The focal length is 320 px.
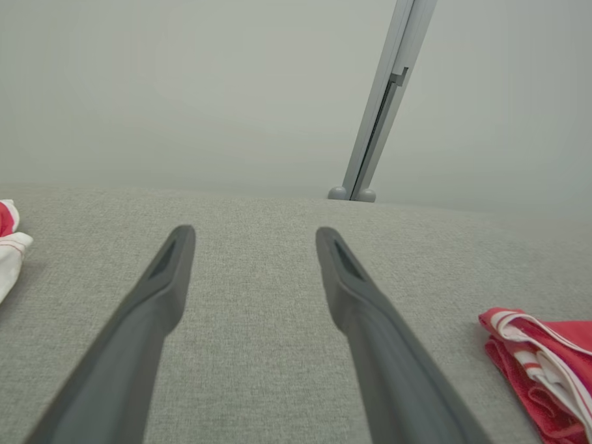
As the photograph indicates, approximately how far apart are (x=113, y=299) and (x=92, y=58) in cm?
51.8

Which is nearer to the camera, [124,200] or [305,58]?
[124,200]

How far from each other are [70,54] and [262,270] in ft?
1.839

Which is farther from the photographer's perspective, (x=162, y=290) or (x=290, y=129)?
(x=290, y=129)

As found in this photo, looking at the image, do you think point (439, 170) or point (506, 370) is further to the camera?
point (439, 170)

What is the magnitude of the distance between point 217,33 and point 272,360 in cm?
54.7

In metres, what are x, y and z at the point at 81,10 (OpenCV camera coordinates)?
(-0.359, -0.358, 0.483)

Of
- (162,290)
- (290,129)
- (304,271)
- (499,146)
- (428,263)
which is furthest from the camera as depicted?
(499,146)

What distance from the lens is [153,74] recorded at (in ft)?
1.822

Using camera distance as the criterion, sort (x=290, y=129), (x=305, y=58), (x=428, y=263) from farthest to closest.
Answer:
(x=290, y=129), (x=305, y=58), (x=428, y=263)

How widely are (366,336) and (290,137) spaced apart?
2.039ft

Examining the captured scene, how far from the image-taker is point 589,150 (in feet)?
2.519

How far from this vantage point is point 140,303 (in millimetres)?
73

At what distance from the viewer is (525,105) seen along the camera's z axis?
0.687m

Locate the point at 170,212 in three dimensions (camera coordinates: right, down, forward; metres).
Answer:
(-0.137, -0.010, 0.335)

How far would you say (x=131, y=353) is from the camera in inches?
2.52

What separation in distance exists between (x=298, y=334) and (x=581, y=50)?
0.805 m

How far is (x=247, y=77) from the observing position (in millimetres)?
583

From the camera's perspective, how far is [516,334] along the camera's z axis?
221 mm

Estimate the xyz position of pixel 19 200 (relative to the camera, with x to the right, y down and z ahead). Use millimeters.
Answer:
(-305, -24, 317)

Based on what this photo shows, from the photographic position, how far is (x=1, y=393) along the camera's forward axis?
0.158 meters

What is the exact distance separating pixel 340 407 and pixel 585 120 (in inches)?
34.41

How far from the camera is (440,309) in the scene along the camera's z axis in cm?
27.4
